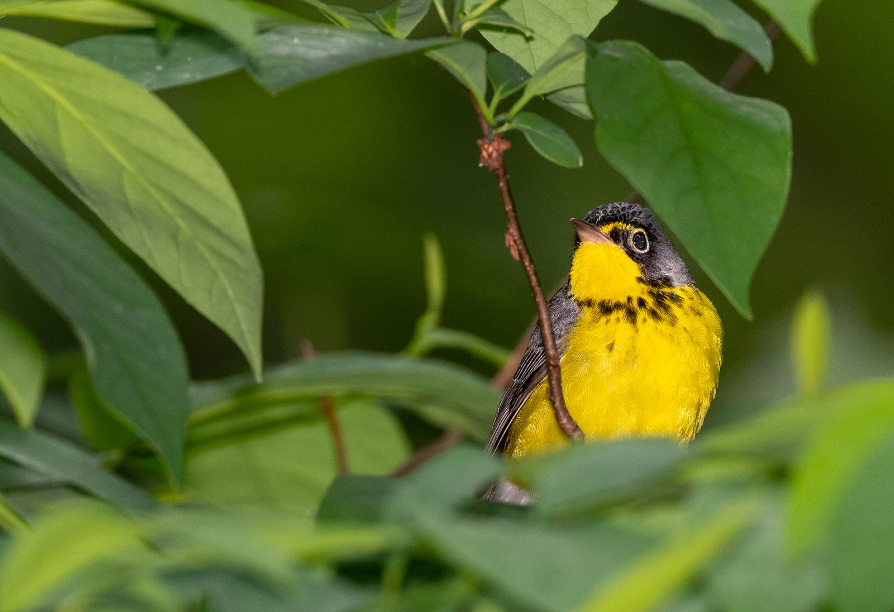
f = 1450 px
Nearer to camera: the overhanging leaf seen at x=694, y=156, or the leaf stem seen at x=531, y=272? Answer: The overhanging leaf
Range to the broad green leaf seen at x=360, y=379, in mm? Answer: 418 mm
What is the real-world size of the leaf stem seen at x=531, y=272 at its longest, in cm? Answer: 9.4 cm
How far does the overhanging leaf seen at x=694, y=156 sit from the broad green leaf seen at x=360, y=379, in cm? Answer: 13.8 cm
